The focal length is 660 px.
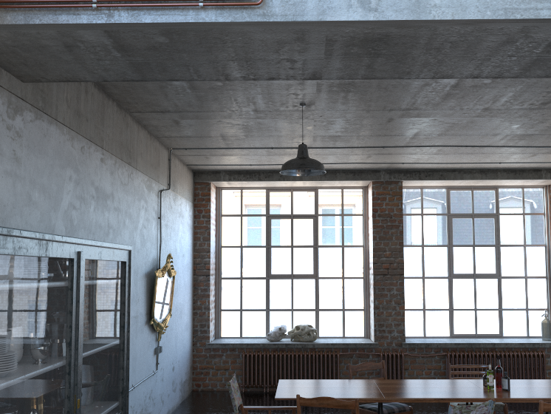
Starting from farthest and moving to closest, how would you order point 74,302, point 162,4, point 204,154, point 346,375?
point 346,375 → point 204,154 → point 74,302 → point 162,4

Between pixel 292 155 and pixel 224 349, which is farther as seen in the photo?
pixel 224 349

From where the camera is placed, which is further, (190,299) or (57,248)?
(190,299)

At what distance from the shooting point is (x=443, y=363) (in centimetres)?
1143

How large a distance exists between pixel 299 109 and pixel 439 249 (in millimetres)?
6105

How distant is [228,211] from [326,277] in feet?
7.43

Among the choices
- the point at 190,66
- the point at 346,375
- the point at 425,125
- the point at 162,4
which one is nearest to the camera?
the point at 162,4

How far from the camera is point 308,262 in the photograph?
40.9 ft

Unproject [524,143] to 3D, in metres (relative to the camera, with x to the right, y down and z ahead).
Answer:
(3.57, -0.90, 9.30)

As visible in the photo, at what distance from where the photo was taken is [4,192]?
4.39 metres

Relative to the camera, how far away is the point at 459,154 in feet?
33.3

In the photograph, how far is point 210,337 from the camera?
38.7 feet

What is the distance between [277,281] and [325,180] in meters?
2.21

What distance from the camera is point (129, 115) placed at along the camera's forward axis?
7.53 metres

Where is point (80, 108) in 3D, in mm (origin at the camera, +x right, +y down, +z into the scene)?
(-1734, -879, 5891)

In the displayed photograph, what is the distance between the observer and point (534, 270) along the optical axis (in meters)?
12.3

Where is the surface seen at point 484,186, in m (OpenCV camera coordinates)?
(3.98, -0.39, 12.41)

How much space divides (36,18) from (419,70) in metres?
2.40

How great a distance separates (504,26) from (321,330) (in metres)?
9.38

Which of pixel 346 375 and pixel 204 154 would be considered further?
pixel 346 375

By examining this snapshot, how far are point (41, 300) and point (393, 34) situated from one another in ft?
8.00

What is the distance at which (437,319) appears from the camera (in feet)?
40.3

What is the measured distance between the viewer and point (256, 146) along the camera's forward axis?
376 inches
